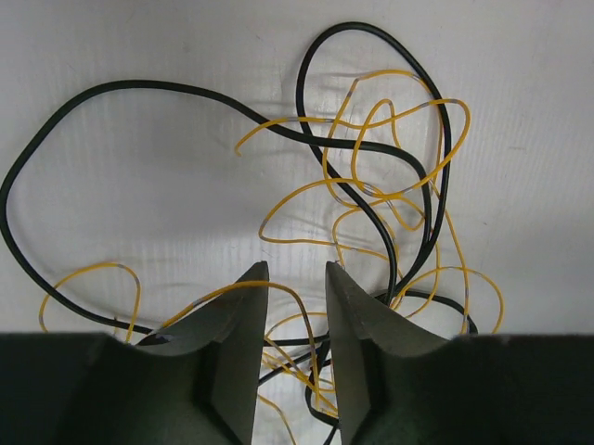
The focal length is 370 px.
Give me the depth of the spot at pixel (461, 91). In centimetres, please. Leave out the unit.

17.7

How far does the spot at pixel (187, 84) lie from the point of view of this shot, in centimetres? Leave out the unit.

15.3

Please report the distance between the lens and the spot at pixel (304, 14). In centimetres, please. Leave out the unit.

15.2

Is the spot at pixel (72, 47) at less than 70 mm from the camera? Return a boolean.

false

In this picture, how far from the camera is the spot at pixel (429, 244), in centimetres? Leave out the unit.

18.9

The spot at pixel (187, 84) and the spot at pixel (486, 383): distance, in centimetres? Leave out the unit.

15.6

